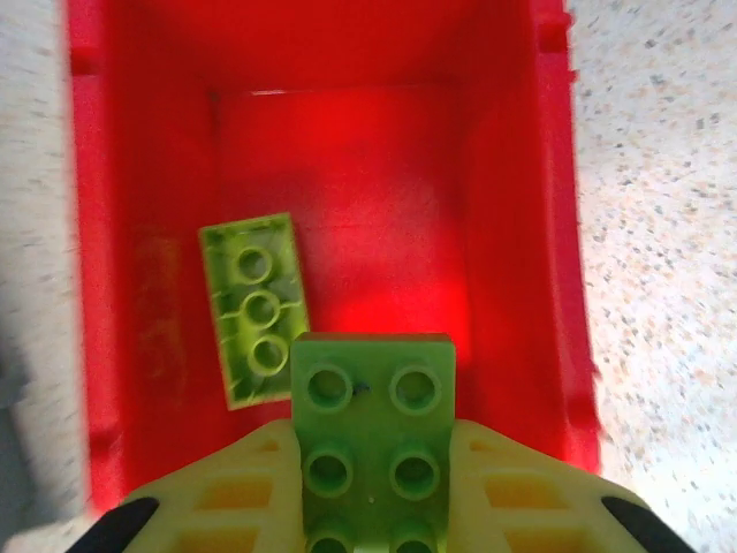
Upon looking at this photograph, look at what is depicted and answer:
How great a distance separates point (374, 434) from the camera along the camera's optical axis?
0.08 m

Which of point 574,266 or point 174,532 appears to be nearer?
point 174,532

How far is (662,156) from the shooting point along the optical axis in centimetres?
18.6

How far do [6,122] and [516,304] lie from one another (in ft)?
0.69

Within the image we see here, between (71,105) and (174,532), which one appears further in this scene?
(71,105)

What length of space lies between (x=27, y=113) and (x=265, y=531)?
204mm

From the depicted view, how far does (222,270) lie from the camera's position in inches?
6.33

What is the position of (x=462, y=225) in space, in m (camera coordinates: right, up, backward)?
(0.037, 0.022, -0.181)

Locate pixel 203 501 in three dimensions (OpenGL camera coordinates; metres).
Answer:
(-0.023, -0.031, -0.062)

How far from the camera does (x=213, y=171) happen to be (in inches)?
6.79

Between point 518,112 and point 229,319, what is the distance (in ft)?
0.38

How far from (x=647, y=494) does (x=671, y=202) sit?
0.400 feet

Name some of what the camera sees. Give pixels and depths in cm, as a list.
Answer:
- lime green brick (371, 398): 8.4 cm
- red bin (532, 230): 11.8 cm
- loose green brick (256, 309): 16.0 cm

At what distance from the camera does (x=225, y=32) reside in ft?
0.43

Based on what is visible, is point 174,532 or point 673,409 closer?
point 174,532

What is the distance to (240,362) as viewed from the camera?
161 millimetres

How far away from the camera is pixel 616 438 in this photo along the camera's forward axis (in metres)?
0.18

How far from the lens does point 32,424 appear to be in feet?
0.59
